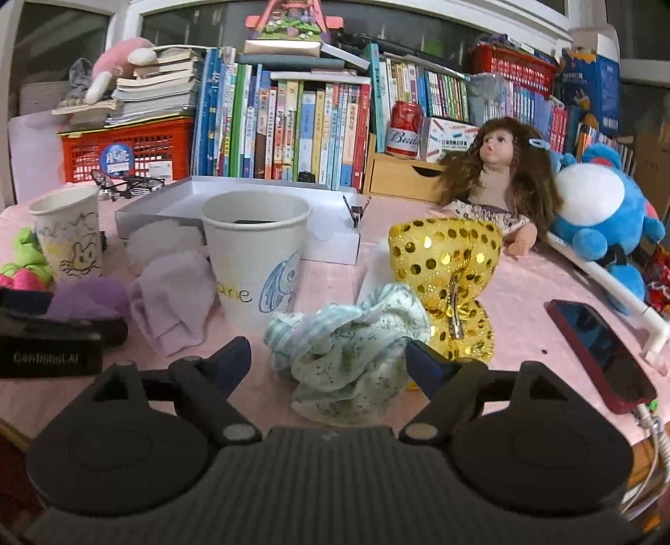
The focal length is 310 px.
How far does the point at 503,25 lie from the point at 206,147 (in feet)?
2.802

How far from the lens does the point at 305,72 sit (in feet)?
1.785

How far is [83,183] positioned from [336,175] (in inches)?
24.21

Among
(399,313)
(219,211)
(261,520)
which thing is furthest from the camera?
(219,211)

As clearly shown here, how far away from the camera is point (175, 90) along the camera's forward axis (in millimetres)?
491

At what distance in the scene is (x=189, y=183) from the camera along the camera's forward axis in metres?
0.506

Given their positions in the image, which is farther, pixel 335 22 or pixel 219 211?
pixel 335 22

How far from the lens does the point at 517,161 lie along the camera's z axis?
1.419 feet

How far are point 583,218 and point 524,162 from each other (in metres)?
0.137

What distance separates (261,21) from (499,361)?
76.0 cm

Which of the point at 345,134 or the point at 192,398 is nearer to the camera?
the point at 192,398

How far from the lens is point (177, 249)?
0.263 metres

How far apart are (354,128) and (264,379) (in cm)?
55.8

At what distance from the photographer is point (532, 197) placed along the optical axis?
1.330 feet

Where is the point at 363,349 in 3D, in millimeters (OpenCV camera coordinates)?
(14, 35, 131)

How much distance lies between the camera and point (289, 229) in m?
0.183

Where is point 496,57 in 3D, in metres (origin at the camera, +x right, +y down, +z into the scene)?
(0.383, -0.484, 0.529)

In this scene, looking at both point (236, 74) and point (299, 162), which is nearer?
point (236, 74)

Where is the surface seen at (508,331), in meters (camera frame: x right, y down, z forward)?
(0.164, 0.060, 0.251)

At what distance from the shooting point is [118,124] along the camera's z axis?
1.624 ft

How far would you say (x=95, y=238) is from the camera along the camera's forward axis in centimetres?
22.4

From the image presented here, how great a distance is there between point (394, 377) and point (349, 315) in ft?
0.117

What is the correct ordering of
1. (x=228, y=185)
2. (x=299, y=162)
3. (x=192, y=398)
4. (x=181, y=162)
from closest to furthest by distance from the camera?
(x=192, y=398), (x=228, y=185), (x=181, y=162), (x=299, y=162)
